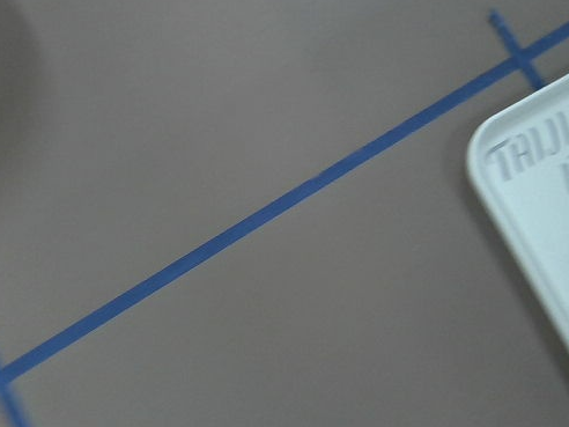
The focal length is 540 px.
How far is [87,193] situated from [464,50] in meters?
0.27

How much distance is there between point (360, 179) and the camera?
357mm

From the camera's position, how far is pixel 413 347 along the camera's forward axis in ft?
1.13

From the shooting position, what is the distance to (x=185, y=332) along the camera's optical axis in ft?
1.11

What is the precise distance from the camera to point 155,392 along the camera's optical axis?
331 mm

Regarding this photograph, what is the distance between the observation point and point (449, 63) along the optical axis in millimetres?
371

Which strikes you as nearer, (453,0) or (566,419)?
(566,419)

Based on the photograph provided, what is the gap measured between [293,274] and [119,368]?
121mm

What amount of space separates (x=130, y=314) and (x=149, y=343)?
0.02 meters

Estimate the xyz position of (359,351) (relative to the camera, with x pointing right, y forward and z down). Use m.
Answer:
(0.047, 0.342, 0.087)

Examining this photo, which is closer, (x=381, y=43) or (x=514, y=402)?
(x=514, y=402)

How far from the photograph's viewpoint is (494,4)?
379mm

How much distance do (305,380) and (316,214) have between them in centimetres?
10.4

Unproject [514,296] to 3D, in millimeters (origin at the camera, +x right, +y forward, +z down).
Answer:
(149, 351, 54)

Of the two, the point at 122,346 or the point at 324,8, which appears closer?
the point at 122,346

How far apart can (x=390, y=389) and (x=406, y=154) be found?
0.498 ft

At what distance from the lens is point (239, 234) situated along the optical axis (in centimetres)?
34.7

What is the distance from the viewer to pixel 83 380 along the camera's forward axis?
33.0cm

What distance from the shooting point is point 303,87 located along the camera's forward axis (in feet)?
1.19

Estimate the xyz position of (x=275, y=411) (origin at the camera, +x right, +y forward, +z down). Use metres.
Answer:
(-0.005, 0.335, 0.122)

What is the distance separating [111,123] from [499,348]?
29.0 centimetres
